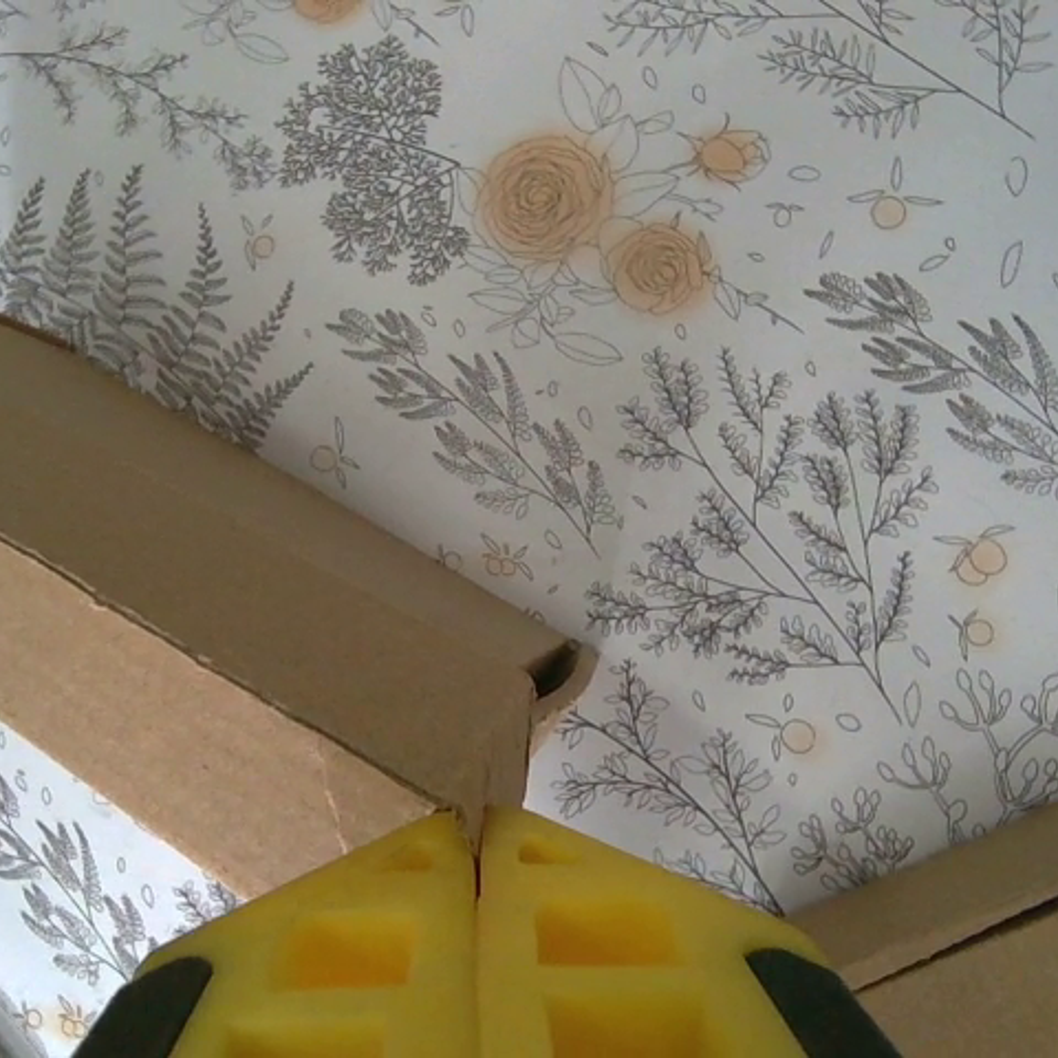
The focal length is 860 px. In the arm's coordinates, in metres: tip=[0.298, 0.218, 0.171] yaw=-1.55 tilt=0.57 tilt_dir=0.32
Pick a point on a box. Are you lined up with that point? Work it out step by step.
Box: at (1015, 946)
Going straight down, the gripper lands at: (572, 708)
Offset right in the picture ~ 0.097 m
Offset up in the picture ~ -0.047 m
Picture right, in the arm's axes = (cos(yaw), sin(yaw)) = (cos(-1.55), sin(-1.55)) = (0.021, -1.000)
Picture up, in the arm's axes = (-sin(yaw), cos(yaw)) = (1.000, 0.021)
Move = offset right * picture right + offset up * picture up = 0.097 * (0.021, -1.000) + (-0.047) * (1.000, 0.021) = (-0.045, -0.098) m
New position = tip + move = (0.298, 0.218) + (-0.045, -0.098) = (0.253, 0.120) m
Length of the move = sqrt((-0.045)**2 + (-0.098)**2) = 0.108 m
Lined up (within 0.02 m)? 0.108 >= 0.02, so no
